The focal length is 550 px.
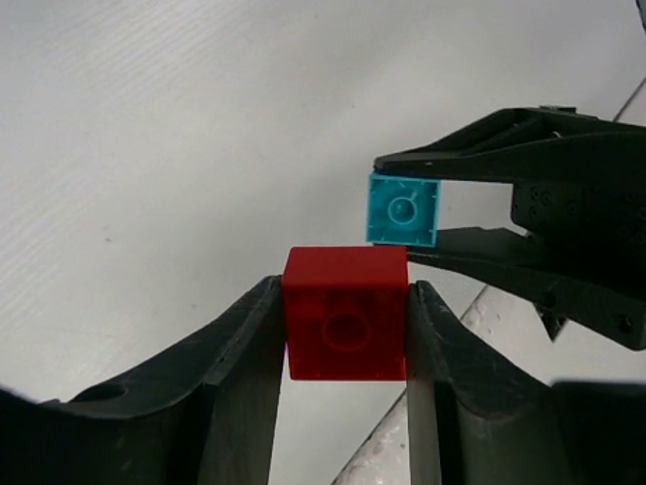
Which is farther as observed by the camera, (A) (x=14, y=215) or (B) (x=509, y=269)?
(A) (x=14, y=215)

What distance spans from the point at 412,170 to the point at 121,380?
17.3 centimetres

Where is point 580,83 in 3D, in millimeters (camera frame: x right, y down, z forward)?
(273, -168, 555)

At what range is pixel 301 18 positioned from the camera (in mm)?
373

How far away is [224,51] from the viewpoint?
347 mm

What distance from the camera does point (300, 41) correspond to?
0.374 metres

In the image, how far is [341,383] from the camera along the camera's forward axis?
0.433m

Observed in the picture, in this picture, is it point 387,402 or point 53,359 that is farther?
point 387,402

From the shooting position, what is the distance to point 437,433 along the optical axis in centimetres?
7.3

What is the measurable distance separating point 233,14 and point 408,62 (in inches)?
5.83

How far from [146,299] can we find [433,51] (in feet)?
0.957

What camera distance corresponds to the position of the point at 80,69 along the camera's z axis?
1.004ft

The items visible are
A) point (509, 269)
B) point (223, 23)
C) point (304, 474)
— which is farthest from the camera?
point (304, 474)

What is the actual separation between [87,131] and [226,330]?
9.73 inches

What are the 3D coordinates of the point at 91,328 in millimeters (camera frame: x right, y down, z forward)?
(-134, 50, 328)

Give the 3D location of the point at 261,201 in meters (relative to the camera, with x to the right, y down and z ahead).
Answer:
(-0.041, -0.028, 0.376)

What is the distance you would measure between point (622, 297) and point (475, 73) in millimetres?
315

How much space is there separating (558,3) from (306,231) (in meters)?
0.356

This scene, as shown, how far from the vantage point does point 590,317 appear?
216mm

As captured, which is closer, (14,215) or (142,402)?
(142,402)

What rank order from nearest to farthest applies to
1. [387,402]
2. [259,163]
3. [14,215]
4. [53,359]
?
[14,215]
[53,359]
[259,163]
[387,402]

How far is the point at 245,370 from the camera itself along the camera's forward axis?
9.8cm

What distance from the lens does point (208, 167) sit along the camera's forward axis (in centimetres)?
35.2
